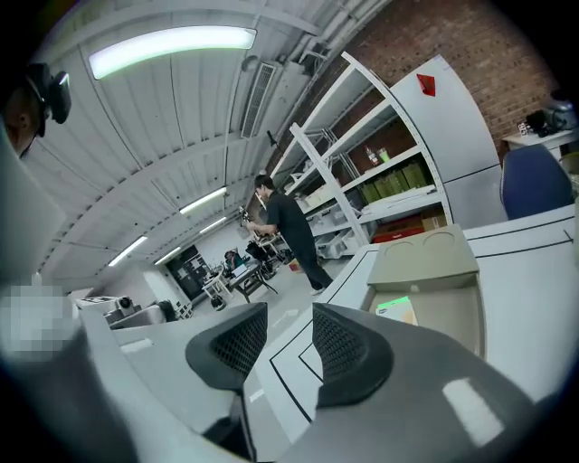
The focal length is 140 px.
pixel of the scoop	no scoop visible
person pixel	(x=285, y=225)
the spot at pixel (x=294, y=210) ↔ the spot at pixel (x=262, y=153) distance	2.79 m
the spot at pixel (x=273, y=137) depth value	2.37 m
